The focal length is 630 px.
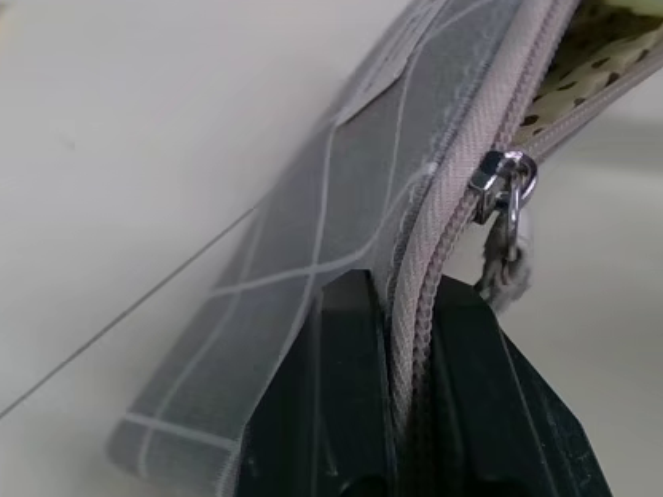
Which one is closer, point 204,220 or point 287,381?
point 287,381

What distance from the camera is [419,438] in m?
0.070

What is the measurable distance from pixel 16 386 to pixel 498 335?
0.167m

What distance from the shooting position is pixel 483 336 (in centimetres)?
7.0

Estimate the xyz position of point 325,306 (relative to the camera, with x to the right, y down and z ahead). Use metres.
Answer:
(-0.001, 0.007, 0.074)

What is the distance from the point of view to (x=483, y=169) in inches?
3.14

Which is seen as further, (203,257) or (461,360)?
(203,257)

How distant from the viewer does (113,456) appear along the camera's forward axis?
164mm

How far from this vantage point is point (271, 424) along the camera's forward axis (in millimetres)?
63

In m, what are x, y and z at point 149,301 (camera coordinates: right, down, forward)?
(-0.059, 0.017, 0.205)

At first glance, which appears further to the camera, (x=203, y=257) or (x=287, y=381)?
(x=203, y=257)

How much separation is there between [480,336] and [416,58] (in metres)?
0.078

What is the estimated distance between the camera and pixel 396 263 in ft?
0.253

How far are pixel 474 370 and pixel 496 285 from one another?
41 mm

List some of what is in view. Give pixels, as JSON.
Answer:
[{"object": "flat grey fabric grid pouch", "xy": [345, 234]}]

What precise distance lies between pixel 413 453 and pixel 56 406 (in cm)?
14.3

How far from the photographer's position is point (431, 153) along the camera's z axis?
0.278 feet

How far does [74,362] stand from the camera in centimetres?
19.1
